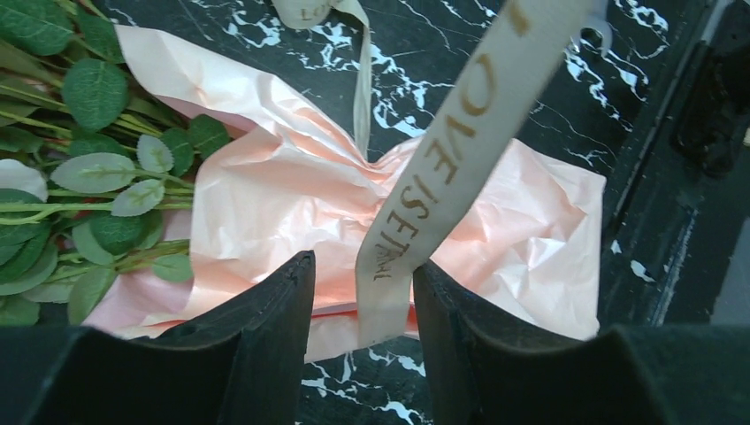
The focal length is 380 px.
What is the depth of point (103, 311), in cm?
20.6
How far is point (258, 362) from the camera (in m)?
0.077
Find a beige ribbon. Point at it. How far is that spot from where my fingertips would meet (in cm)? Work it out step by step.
Where the fingertips would meet: pixel (362, 262), depth: about 14.9 cm
Beige ribbon: pixel (514, 61), depth: about 7.6 cm
Ahead = object depth - fingertip depth = 7.6 - 14.9 = -7.3 cm
Right of the fingertips: about 3.1 cm
Down from the fingertips: about -4.8 cm
Straight-line distance = sqrt(ahead^2 + right^2 + down^2) = sqrt((-7.3)^2 + 3.1^2 + (-4.8)^2) = 9.3 cm
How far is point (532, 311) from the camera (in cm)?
23.0
